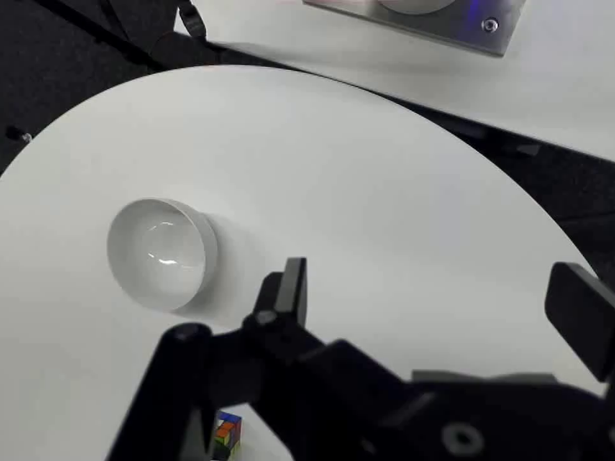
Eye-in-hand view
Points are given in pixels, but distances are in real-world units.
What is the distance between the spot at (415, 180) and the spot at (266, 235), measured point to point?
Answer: About 8.6 inches apart.
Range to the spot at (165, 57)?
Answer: 60.2 inches, roughly.
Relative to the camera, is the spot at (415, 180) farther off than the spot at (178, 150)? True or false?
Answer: false
